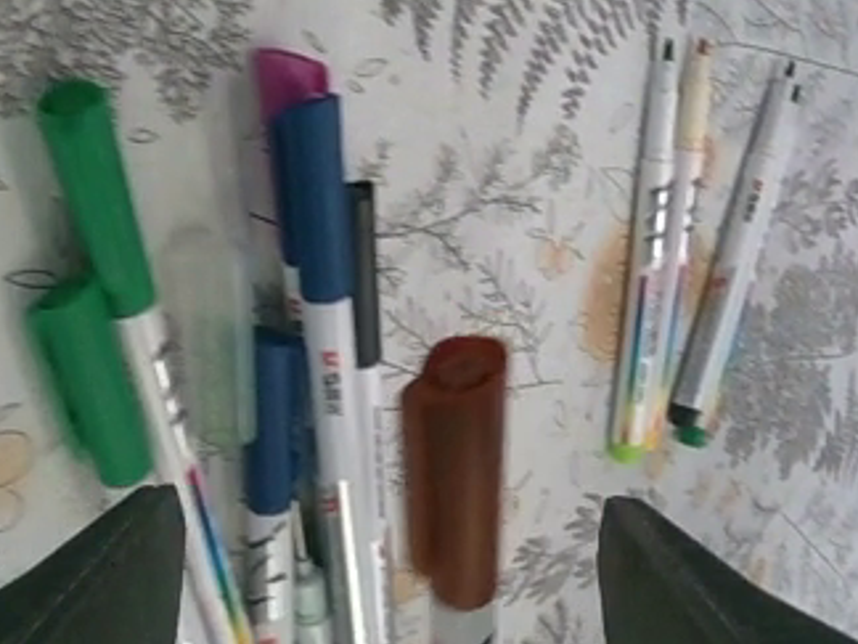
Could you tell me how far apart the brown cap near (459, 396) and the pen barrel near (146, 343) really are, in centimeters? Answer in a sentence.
In the real scene, the brown cap near (459, 396) and the pen barrel near (146, 343) are separated by 9.0 cm, point to point.
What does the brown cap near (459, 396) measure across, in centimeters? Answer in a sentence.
For the brown cap near (459, 396), the width is 1.3 cm.
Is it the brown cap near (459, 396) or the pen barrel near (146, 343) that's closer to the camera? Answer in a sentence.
For the brown cap near (459, 396) versus the pen barrel near (146, 343), closer to the camera is the brown cap.
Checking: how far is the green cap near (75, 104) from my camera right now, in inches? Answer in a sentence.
Along the camera's viewing axis, the green cap near (75, 104) is 7.5 in out.
